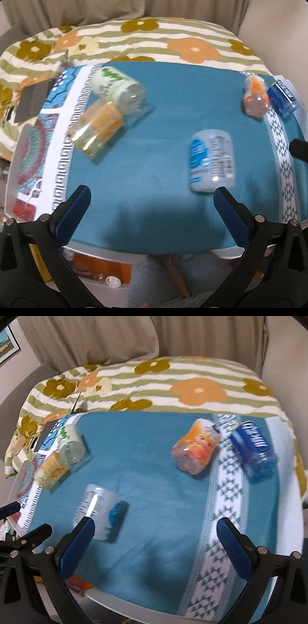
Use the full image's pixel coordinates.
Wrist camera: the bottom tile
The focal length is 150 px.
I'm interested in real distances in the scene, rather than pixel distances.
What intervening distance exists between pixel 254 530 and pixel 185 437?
0.19 meters

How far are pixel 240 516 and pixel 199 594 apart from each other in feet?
0.46

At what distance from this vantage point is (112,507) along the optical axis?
0.21 metres

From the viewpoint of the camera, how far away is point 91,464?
304 mm

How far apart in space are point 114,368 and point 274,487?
1260mm

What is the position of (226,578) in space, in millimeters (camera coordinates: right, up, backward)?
(111, -162, -155)

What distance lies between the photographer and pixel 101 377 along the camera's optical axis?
3.089 feet

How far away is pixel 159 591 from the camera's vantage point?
0.17 meters

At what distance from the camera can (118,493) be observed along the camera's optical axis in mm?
258

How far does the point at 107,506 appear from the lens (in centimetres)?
19.9

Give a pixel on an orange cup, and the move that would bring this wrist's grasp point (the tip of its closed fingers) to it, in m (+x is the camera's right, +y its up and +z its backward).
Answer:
(195, 448), offset (0.059, 0.075, -0.078)

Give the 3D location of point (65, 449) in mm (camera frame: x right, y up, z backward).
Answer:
(-192, 47, -271)

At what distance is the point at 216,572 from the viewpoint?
0.16m

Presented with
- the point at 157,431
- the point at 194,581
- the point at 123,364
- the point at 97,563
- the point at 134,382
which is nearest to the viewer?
the point at 194,581

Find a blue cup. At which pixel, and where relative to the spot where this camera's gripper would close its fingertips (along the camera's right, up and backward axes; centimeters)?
[253, 448], offset (15.5, 7.9, -6.2)

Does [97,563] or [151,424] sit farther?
[151,424]

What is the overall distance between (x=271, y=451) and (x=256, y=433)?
4.0cm

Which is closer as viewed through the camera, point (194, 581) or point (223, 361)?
point (194, 581)

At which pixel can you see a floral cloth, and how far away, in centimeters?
[154, 382], 74.6 centimeters

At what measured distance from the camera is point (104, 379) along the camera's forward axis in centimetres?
92.0
